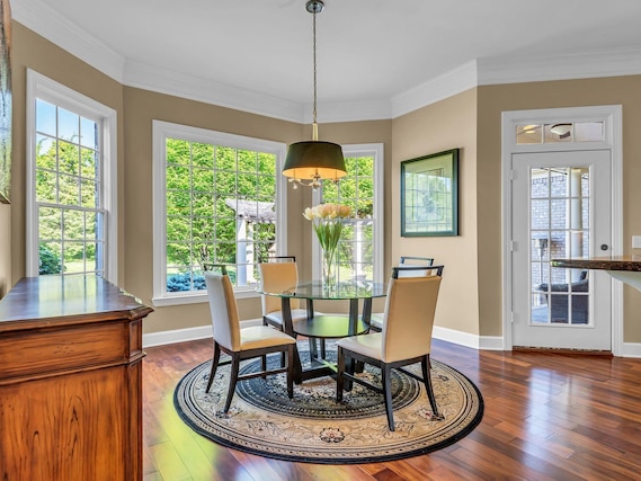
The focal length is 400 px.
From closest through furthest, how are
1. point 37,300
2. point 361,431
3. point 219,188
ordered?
point 37,300 → point 361,431 → point 219,188

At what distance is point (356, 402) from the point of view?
2.69m

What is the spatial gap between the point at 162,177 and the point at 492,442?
146 inches

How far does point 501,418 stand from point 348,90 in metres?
3.72

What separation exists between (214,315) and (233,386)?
50 cm

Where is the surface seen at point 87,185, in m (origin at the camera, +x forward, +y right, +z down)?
(3.52, -2.12, -0.50)

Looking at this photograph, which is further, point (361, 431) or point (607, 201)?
point (607, 201)

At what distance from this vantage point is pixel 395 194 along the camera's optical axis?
16.2 ft

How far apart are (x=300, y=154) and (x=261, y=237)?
2.27 meters

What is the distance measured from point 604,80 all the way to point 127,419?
475 cm

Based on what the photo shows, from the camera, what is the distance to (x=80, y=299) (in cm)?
137

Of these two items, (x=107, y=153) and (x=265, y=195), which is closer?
(x=107, y=153)

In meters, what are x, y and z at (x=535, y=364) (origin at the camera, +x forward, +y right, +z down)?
(3.58, 1.91, 1.10)

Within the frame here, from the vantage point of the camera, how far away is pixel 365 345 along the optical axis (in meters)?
2.47

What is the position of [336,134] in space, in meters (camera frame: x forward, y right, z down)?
(5.13, 0.20, -1.37)

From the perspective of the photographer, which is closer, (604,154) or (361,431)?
(361,431)

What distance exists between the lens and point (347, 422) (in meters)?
2.40

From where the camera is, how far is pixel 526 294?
4016mm

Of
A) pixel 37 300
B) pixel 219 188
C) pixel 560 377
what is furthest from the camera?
pixel 219 188

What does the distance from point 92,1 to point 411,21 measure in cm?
246

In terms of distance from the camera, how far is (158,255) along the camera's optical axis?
13.5 ft

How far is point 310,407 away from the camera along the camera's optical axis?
261 cm

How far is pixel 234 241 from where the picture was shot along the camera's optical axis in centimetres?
470
